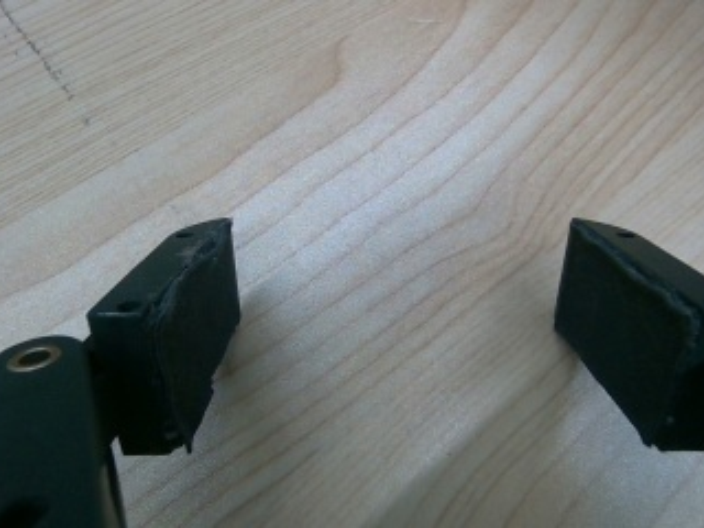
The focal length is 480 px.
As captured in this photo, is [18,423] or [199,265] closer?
[18,423]

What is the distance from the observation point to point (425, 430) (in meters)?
0.093

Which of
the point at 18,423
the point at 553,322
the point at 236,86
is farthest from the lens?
the point at 236,86

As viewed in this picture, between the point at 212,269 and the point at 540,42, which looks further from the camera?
the point at 540,42

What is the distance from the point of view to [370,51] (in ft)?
0.452

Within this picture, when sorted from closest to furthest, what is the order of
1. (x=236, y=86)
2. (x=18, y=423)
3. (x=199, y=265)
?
(x=18, y=423) → (x=199, y=265) → (x=236, y=86)

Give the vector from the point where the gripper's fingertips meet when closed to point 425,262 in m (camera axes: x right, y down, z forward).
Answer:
(0.009, 0.004, 0.001)

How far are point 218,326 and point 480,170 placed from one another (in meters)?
0.074

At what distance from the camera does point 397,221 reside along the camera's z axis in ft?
0.372

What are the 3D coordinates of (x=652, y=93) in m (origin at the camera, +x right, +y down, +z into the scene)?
(0.084, -0.048, 0.130)

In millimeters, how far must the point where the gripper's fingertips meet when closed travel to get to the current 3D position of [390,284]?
9

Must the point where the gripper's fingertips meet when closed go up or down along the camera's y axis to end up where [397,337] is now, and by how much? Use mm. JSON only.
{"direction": "down", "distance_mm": 20}

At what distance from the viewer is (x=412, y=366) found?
9.9cm

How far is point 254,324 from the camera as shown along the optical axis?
0.338 ft

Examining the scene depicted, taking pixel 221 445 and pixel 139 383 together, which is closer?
pixel 139 383

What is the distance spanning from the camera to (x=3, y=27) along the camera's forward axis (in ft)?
0.471

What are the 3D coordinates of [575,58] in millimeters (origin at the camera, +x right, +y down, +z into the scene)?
(65, -60, 136)

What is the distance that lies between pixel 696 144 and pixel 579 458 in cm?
8.9

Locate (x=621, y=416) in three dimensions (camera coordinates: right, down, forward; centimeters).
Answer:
(5.4, 3.1, 9.3)

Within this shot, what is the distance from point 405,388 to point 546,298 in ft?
0.123

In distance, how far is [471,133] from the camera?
12.4 cm

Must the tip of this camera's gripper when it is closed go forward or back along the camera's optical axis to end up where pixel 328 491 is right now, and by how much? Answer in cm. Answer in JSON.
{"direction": "back", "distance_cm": 1.9}

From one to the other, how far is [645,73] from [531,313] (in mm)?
84

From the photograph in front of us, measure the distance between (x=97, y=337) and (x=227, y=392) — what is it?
0.038m

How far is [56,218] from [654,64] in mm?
166

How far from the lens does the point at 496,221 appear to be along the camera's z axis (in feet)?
0.371

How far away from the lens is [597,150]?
4.79 inches
